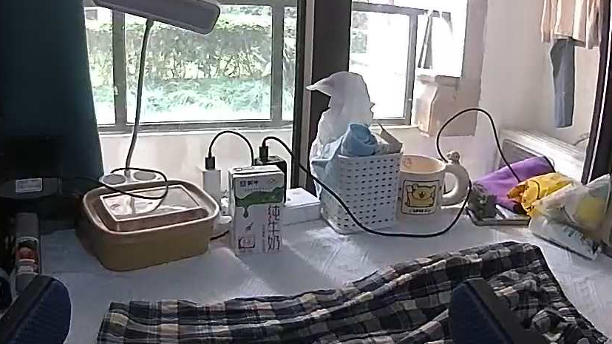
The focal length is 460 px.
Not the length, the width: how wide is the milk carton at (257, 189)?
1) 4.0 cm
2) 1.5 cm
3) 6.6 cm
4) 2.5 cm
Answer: 3
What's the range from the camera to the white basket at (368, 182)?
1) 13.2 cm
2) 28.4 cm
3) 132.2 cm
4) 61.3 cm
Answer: 4
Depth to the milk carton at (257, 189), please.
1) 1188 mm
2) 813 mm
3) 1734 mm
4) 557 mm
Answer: 4
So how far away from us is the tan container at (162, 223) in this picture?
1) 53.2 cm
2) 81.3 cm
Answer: 1
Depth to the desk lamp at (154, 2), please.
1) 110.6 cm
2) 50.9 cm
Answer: 2
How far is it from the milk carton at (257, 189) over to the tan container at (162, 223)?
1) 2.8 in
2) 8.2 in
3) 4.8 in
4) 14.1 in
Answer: 3
